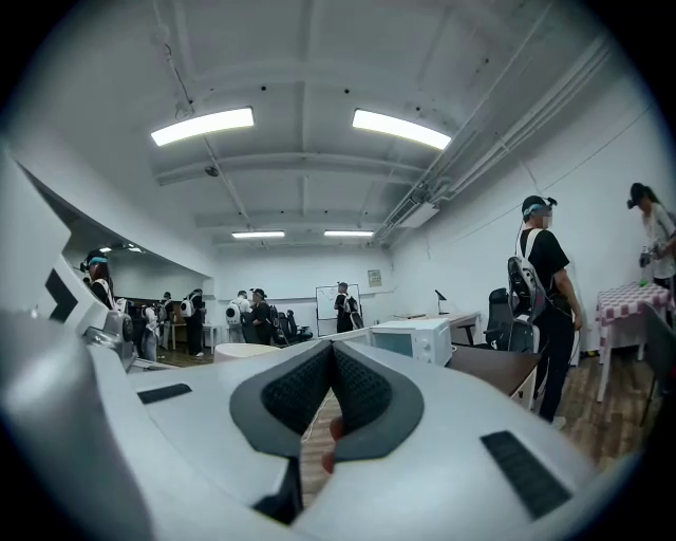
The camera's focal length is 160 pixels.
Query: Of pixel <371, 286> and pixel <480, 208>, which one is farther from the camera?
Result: Pixel <371, 286>
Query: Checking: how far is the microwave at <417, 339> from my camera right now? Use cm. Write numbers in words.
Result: Seventy-two centimetres
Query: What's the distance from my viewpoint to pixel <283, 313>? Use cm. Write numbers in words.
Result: Four hundred sixteen centimetres
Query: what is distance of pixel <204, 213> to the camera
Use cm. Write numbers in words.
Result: Three hundred twenty-one centimetres
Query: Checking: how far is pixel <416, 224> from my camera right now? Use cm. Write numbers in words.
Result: Three hundred sixty centimetres
